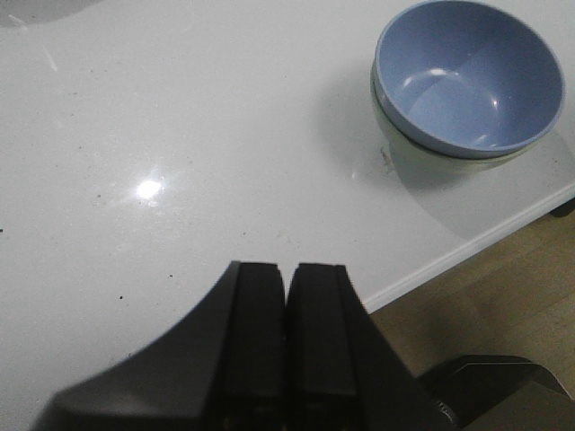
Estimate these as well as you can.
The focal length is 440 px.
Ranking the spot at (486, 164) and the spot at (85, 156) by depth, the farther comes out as the spot at (85, 156).
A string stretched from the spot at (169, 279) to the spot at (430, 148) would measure 8 inches.
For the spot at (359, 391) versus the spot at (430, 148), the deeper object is the spot at (430, 148).
